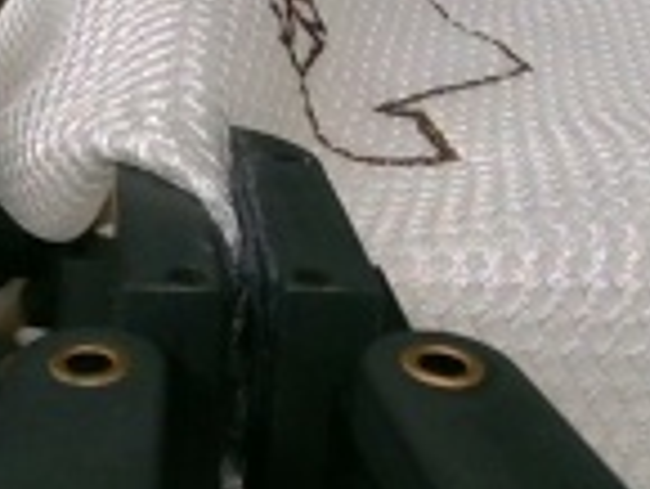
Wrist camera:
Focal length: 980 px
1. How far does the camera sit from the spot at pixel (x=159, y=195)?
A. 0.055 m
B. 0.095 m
B
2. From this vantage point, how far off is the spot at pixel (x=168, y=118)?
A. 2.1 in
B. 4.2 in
B
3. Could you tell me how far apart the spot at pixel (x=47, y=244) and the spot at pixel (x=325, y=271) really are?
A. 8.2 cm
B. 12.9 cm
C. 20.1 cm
A
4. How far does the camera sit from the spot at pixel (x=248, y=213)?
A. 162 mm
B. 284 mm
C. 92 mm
C
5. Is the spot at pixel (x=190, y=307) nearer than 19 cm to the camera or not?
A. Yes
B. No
A
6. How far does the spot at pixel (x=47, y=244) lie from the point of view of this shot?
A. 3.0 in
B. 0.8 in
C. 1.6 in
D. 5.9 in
D
